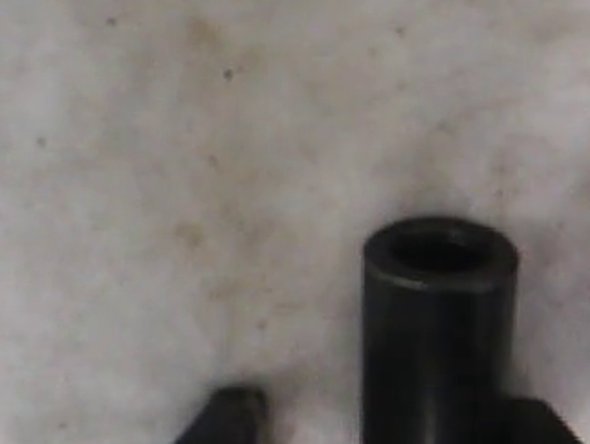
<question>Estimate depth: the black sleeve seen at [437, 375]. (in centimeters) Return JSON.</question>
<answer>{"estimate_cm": 9.6}</answer>
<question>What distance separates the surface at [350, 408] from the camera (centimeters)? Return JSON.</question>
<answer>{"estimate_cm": 11.9}</answer>
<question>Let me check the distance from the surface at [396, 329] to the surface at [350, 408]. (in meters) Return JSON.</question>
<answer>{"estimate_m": 0.026}</answer>
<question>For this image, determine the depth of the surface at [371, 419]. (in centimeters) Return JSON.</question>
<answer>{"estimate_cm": 10.5}</answer>
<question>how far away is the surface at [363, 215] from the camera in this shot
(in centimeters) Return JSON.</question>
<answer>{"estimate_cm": 10.7}</answer>
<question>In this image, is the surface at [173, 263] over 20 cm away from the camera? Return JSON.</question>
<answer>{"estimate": false}</answer>
